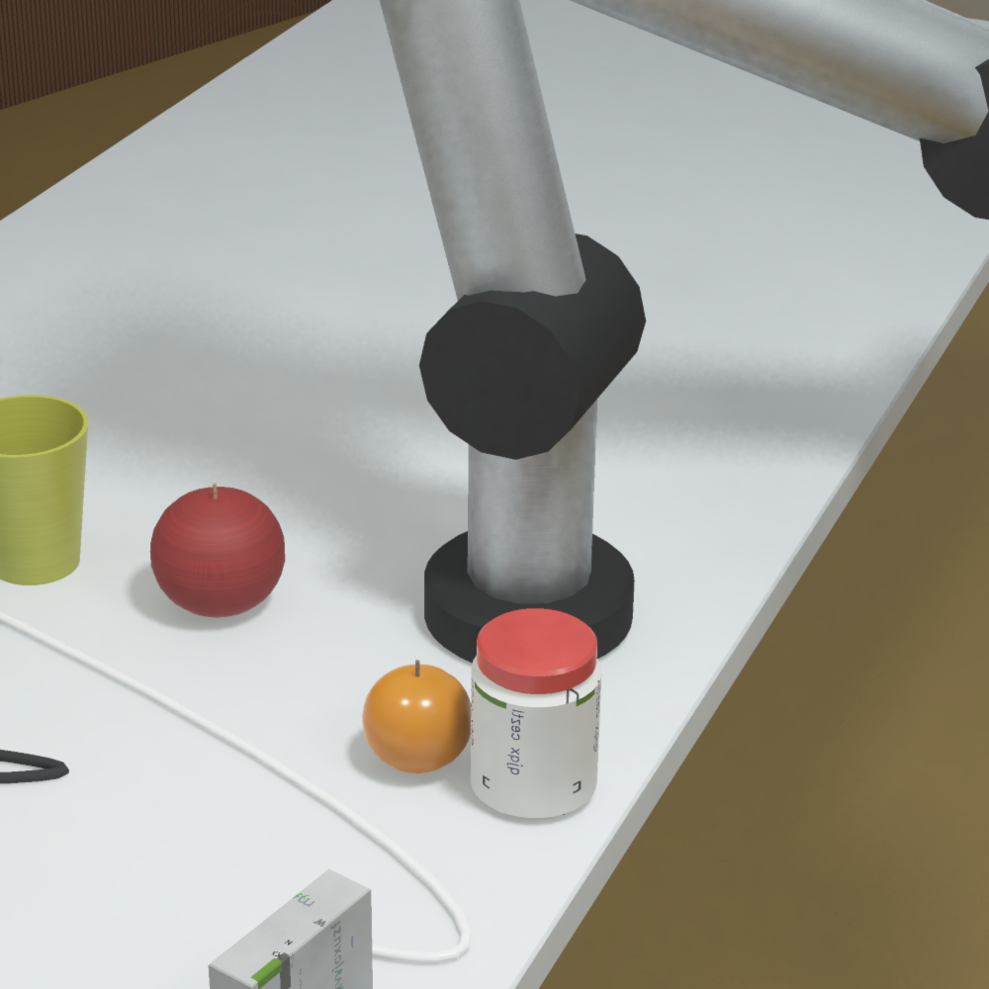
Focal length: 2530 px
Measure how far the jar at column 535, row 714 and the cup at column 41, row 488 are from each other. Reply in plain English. Straight line: 0.38 m.
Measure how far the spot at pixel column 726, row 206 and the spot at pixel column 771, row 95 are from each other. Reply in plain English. Straight line: 0.26 m.
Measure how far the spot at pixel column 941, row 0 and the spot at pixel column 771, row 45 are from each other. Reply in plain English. Straight line: 3.20 m.
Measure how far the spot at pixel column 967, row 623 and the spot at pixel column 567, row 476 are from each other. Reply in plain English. Straight line: 1.82 m.
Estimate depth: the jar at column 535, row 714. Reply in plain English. 1.36 m, roughly.
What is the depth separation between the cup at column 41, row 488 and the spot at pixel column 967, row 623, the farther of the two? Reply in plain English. The spot at pixel column 967, row 623 sits 1.65 m further back.
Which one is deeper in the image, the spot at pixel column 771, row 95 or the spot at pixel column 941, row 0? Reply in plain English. The spot at pixel column 941, row 0 is farther.
